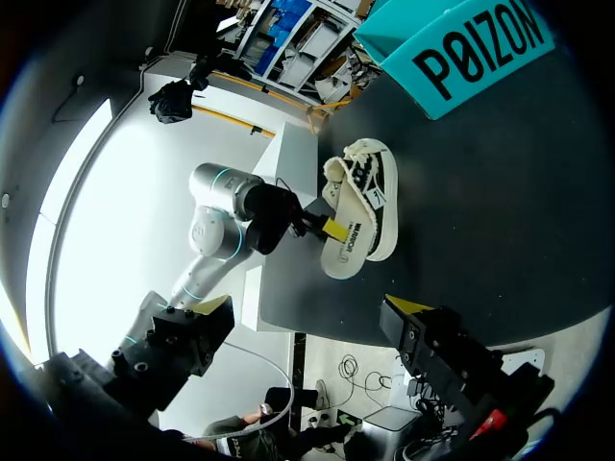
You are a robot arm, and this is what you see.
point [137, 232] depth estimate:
47.2 inches.
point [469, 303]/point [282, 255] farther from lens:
Point [282, 255].
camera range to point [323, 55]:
60.6 inches.
